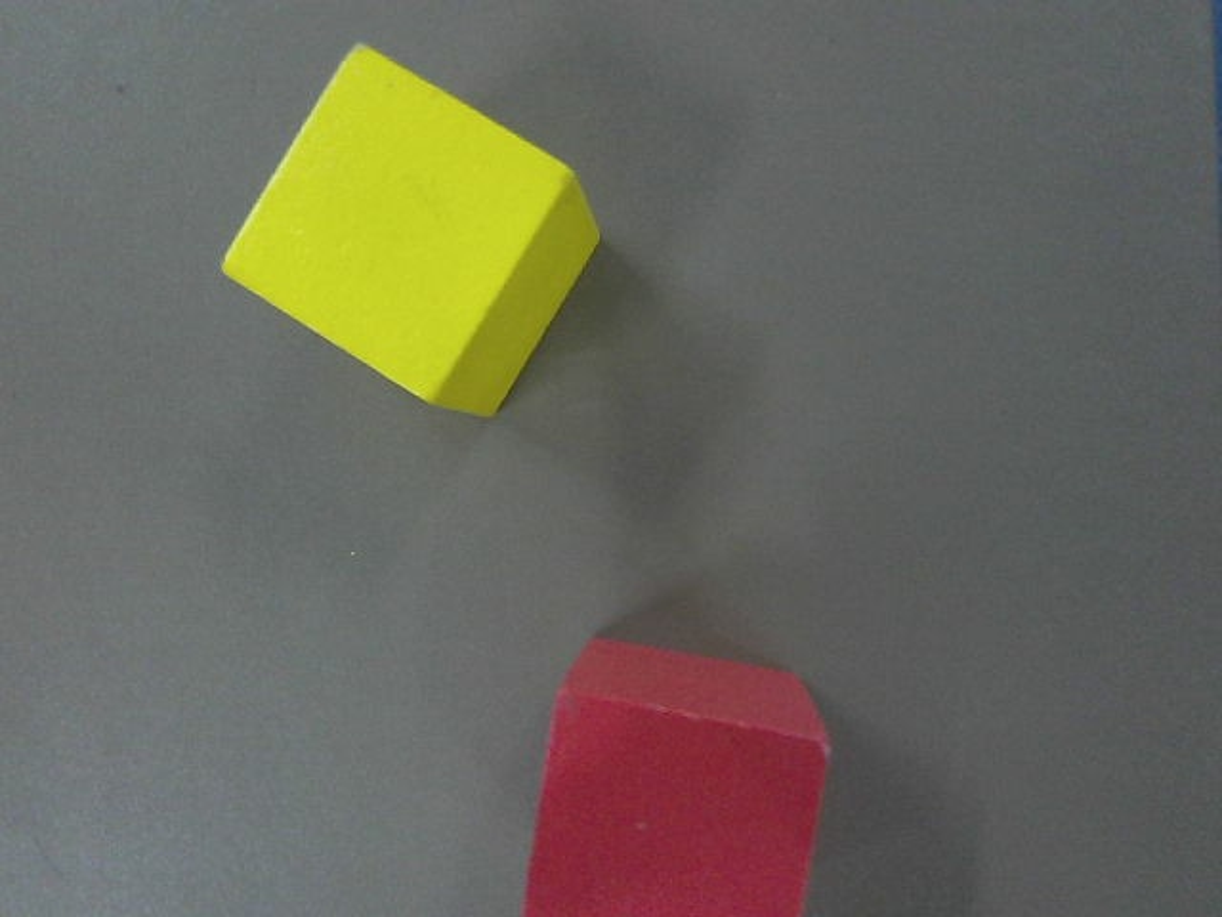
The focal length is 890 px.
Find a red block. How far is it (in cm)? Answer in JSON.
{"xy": [684, 759], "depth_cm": 16.1}
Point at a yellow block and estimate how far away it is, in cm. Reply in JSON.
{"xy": [413, 230], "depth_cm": 16.7}
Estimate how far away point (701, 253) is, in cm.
21.1
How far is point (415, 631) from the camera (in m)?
0.217
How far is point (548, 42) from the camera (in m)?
0.215
